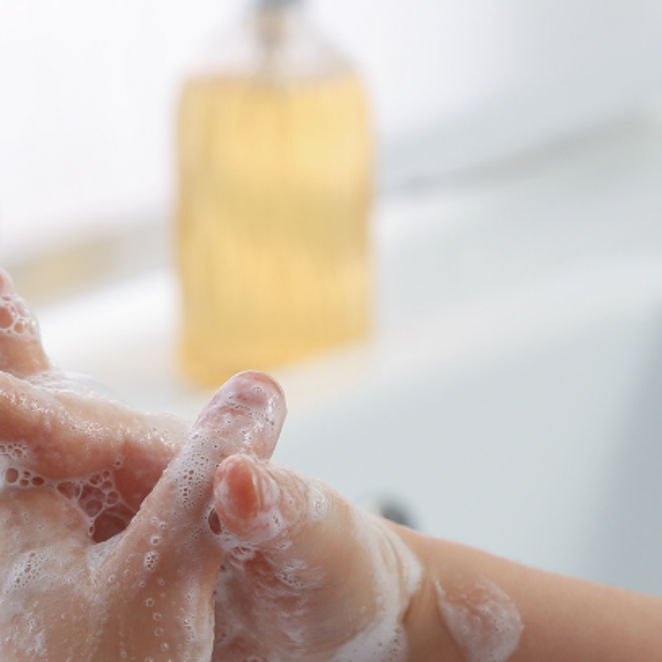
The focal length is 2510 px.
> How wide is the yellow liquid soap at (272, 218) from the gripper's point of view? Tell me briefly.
roughly 0.07 meters
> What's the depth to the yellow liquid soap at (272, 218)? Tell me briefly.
Looks like 0.91 meters.
